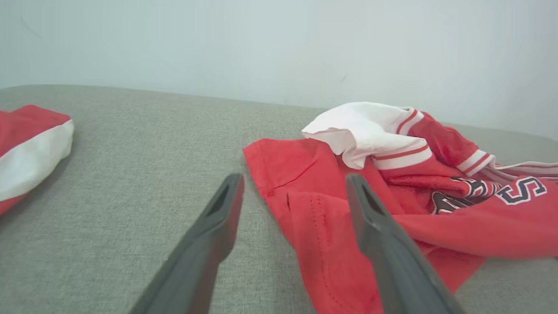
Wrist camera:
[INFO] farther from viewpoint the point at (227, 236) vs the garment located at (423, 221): The garment located at (423, 221)
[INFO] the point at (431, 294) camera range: 58mm
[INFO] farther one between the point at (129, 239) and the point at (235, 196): The point at (129, 239)
